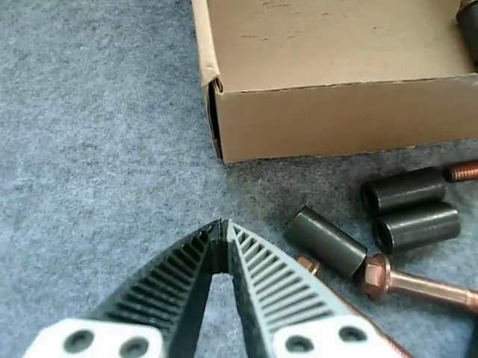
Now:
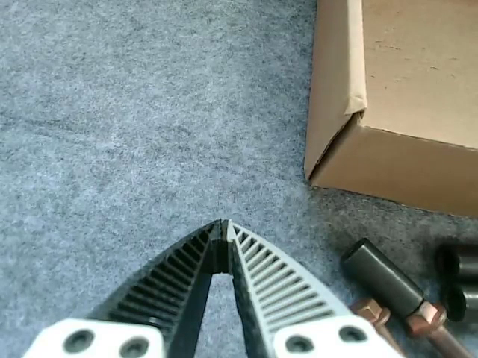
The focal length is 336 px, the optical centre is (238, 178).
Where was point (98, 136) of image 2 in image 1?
[4, 176]
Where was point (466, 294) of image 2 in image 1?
[389, 226]
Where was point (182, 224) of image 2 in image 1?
[105, 239]
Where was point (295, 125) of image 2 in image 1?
[199, 109]
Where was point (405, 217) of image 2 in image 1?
[324, 168]
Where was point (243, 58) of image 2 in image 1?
[134, 57]
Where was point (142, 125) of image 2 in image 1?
[46, 153]
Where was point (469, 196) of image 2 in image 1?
[370, 130]
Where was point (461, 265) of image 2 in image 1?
[380, 199]
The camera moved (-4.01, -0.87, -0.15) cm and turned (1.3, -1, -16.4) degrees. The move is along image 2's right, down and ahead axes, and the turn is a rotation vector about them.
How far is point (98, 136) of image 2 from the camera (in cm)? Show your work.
In image 1: (4, 176)
Lens distortion: small
With the camera's turn undone = (4, 176) rotated by (-1.3, 1, 16.4) degrees = (22, 119)
Disparity in x = 22 − 98 = -76 px
Pixels from centre = 22 − 238 = -216 px
Depth = (focal length × move right − pixels from centre × move ahead) / disparity = (336 × (-4.01) − (-216) × (-0.15)) / (-76) = (-1347.36 − 32.4) / (-76) = -1379.76 / (-76) = 18.2 cm
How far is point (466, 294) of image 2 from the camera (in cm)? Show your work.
In image 1: (389, 226)
Lens distortion: small
With the camera's turn undone = (389, 226) rotated by (-1.3, 1, 16.4) degrees = (376, 276)
Disparity in x = 376 − 466 = -90 px
Pixels from centre = 376 − 238 = 138 px
Depth = (focal length × move right − pixels from centre × move ahead) / disparity = (336 × (-4.01) − 138 × (-0.15)) / (-90) = (-1347.36 − (-20.7)) / (-90) = -1326.66 / (-90) = 14.7 cm
